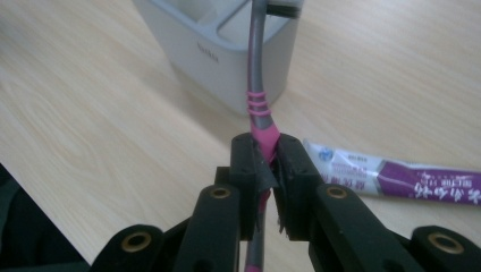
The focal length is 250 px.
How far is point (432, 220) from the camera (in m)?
0.217
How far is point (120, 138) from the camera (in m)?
0.271
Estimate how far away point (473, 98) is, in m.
0.251
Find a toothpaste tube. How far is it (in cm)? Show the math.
Pixel: (376, 176)
Edge pixels: (388, 195), (394, 160)
Apparent span = √((394 − 388)² + (195 − 160)²) = 36 px
Physical span ≈ 3.2 cm
Distance from the camera = focal length × physical span ÷ apparent span = 250 × 3.2 ÷ 36 = 22.2 cm
